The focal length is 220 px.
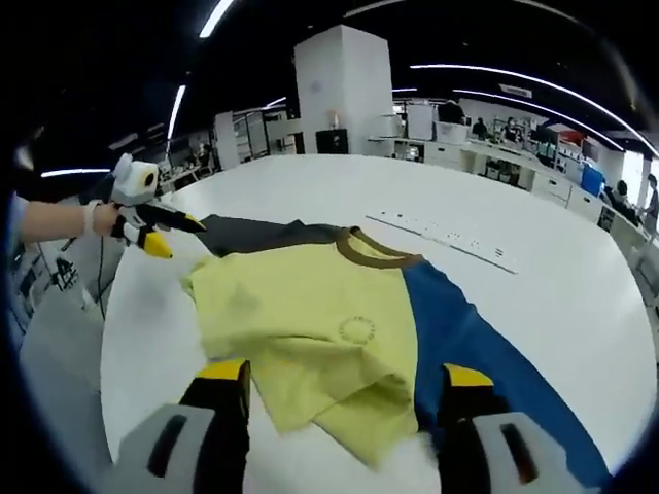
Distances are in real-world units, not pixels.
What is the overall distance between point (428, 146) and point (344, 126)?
110.1cm

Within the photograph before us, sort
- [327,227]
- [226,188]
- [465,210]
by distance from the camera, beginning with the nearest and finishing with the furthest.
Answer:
1. [327,227]
2. [465,210]
3. [226,188]

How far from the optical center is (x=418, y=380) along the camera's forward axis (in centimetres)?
15.1

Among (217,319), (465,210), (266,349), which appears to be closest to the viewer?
(266,349)

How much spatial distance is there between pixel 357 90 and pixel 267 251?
2767 millimetres

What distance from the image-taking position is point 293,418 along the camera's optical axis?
0.136m

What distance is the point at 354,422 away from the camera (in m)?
0.128

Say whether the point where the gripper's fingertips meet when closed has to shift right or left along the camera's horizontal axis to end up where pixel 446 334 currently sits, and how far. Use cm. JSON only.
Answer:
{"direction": "right", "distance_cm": 9.0}

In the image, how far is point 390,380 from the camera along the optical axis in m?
0.131

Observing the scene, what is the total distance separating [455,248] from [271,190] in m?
0.567

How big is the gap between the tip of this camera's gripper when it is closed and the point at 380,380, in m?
0.030

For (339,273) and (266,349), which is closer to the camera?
(266,349)

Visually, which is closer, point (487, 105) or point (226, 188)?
point (226, 188)

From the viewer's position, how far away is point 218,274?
0.268m

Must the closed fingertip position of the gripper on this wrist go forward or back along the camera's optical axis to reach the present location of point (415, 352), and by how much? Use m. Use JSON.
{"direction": "forward", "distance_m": 0.048}

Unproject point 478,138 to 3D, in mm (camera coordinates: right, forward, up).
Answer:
(3089, 3581, 2868)

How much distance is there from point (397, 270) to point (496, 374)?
0.553 feet

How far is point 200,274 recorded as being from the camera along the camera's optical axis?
0.262 m

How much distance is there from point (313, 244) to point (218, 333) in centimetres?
20.4

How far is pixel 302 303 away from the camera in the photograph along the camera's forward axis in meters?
0.234

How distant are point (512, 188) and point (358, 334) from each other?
0.802 meters

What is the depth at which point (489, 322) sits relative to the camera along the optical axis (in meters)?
0.190

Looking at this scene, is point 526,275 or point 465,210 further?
point 465,210

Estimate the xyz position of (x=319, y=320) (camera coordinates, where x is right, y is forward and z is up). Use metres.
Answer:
(-0.022, 0.213, -0.056)

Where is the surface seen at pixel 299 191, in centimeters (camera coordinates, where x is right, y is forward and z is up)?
(-12.3, 59.5, 21.1)

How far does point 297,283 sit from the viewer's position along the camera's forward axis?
0.262m

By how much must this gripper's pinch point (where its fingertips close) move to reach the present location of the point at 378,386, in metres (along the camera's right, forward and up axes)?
(0.015, 0.011, -0.033)
